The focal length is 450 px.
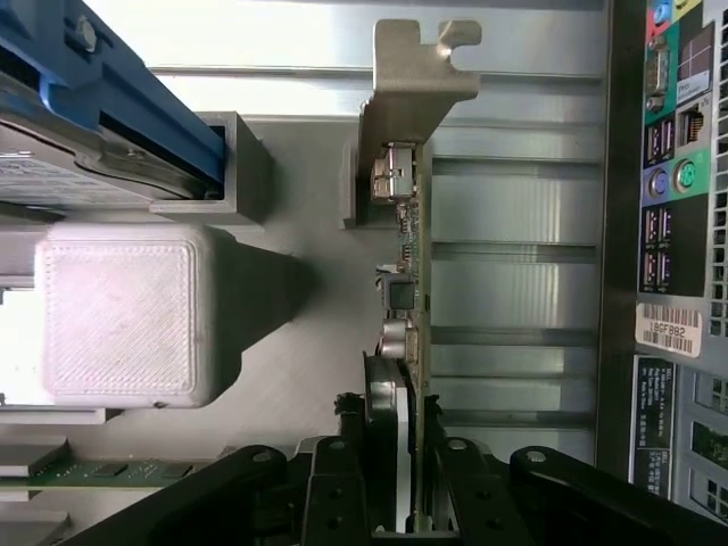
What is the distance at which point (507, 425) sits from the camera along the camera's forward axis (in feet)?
0.700

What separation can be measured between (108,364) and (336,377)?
149mm

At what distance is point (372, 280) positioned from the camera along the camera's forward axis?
0.207 m

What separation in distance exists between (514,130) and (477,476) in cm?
16.8

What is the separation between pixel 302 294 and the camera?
0.207 metres

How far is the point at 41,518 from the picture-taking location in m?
0.208

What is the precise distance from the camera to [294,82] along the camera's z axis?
210mm

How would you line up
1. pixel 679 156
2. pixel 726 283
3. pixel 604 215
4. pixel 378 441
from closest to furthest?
pixel 378 441
pixel 726 283
pixel 679 156
pixel 604 215

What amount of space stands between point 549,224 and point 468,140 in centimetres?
5.5

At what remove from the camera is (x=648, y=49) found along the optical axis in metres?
0.187

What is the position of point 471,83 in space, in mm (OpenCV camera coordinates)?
(24, -43, 98)

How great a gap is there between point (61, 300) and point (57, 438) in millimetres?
184

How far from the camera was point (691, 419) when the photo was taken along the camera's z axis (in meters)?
0.187

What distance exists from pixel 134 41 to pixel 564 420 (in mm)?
272

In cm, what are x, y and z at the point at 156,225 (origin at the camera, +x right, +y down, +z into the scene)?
(-3.1, -0.8, 6.7)

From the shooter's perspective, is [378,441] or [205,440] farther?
[205,440]

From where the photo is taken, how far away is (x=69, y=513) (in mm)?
209

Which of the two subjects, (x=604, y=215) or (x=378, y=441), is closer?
(x=378, y=441)

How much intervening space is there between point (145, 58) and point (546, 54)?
0.620 ft

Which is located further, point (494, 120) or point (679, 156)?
point (494, 120)

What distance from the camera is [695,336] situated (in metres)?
0.160

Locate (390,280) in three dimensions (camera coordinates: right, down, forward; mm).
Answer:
(9, 1, 143)

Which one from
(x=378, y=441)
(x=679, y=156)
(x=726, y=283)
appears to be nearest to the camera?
(x=378, y=441)
